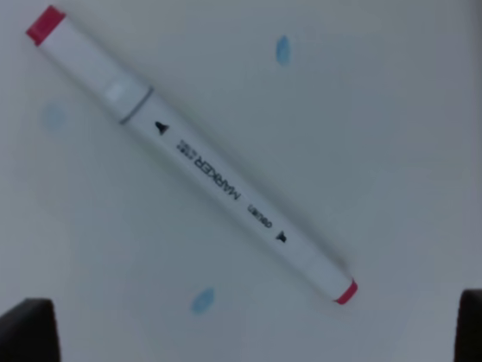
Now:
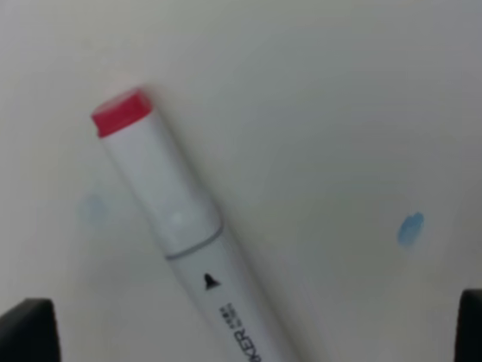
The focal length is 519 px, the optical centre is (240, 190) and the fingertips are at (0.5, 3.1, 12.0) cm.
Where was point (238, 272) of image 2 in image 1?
[178, 114]
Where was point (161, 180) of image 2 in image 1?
[93, 63]
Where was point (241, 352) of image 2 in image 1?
[204, 175]
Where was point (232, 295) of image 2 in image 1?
[181, 133]
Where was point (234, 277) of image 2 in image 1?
[177, 120]
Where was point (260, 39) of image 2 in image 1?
out of view
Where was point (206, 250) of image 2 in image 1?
[147, 104]
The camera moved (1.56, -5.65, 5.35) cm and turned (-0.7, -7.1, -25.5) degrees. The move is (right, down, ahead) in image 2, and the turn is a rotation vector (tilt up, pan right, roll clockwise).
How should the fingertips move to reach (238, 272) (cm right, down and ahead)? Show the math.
Match in image 1: (178, 114)
Lens distortion: small
Without the rotation = (178, 114) rotated by (0.7, 7.1, 25.5) degrees = (280, 103)
Disparity in y = 103 - 272 = -169 px
Pixels from centre = 103 - 190 = -87 px
Depth = (focal length * move down - pixels from centre * move ahead) / disparity = (519 * (-5.65) - (-87) * 5.35) / (-169) = (-2932.35 - (-465.45)) / (-169) = -2466.9 / (-169) = 14.6 cm
Right of the camera = (x - centre x) * depth / focal length = (238 - 240) * 14.6 / 519 = -0.1 cm
Down from the camera = (y - centre y) * depth / focal length = (272 - 190) * 14.6 / 519 = 2.3 cm
Offset = (right, down, depth) - fingertips = (-0.1, 2.3, 14.6) - (0.5, 3.1, 12.0) = (-0.6, -0.8, 2.6) cm
If I closed now, would that point be between the fingertips? no
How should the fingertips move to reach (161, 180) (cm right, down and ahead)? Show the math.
Match in image 1: (93, 63)
Lens distortion: small
Without the rotation = (93, 63) rotated by (0.7, 7.1, 25.5) degrees = (226, 23)
Disparity in y = 23 - 180 = -157 px
Pixels from centre = 23 - 190 = -167 px
Depth = (focal length * move down - pixels from centre * move ahead) / disparity = (519 * (-5.65) - (-167) * 5.35) / (-157) = (-2932.35 - (-893.45)) / (-157) = -2038.9 / (-157) = 13.0 cm
Right of the camera = (x - centre x) * depth / focal length = (161 - 240) * 13.0 / 519 = -2.0 cm
Down from the camera = (y - centre y) * depth / focal length = (180 - 190) * 13.0 / 519 = -0.3 cm
Offset = (right, down, depth) - fingertips = (-2.0, -0.3, 13.0) - (0.5, 3.1, 12.0) = (-2.5, -3.4, 1.0) cm
If I closed now, would that point be between the fingertips? no
